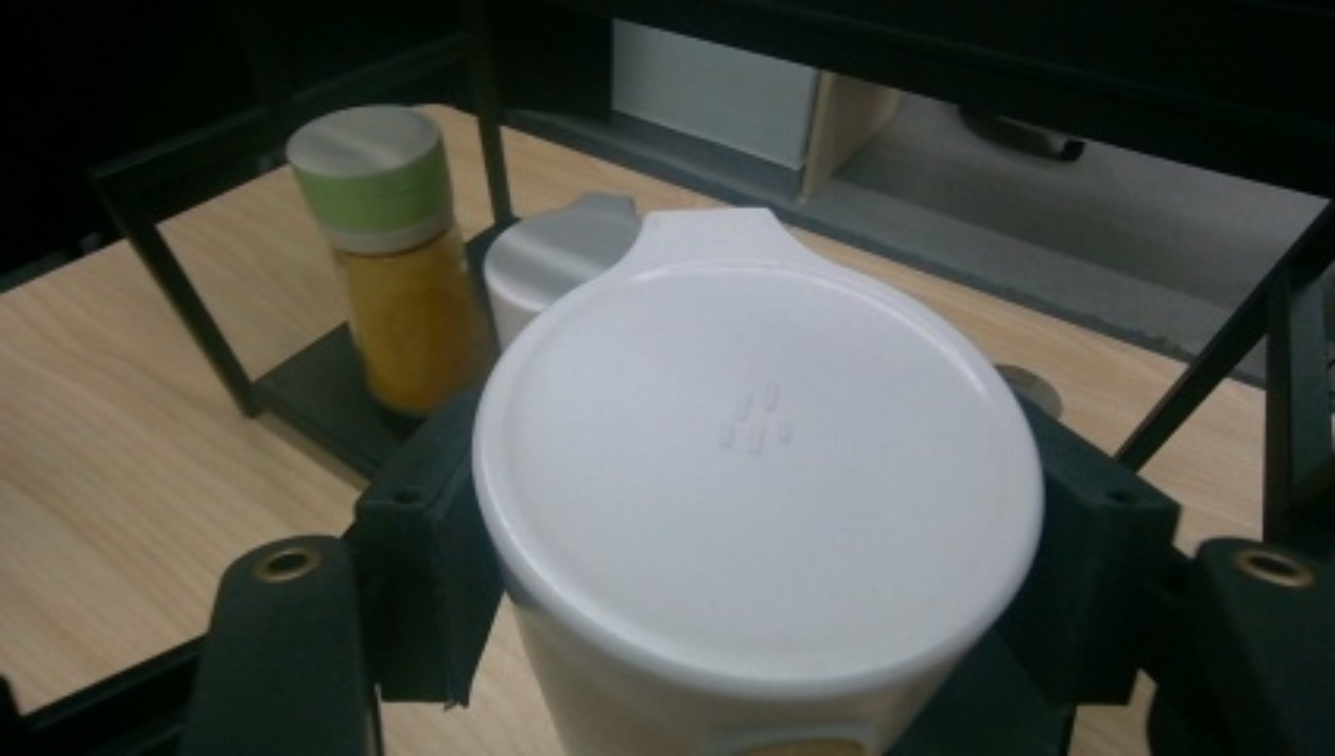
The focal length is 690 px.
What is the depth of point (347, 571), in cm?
6.4
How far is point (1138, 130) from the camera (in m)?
0.232
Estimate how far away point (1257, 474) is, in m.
0.361
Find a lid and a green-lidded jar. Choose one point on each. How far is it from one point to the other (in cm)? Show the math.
Lid: at (757, 458), depth ≈ 7.4 cm
Green-lidded jar: at (369, 162), depth ≈ 25.3 cm
Offset in the image plane ≈ 14.9 cm
Depth offset = 25.3 - 7.4 = 17.9 cm
Distance = √(offset in the image plane² + depth offset²) = √(14.9² + 17.9²) = 23.3 cm
